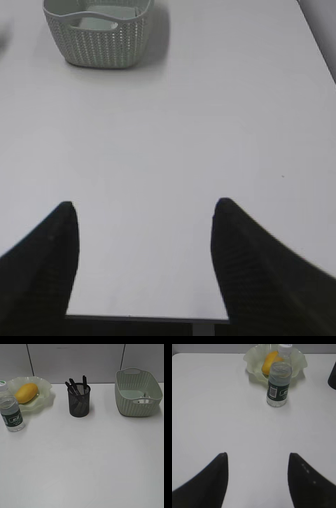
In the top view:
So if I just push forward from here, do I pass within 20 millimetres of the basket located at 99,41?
No
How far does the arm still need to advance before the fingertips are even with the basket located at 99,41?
Still 39.4 centimetres.
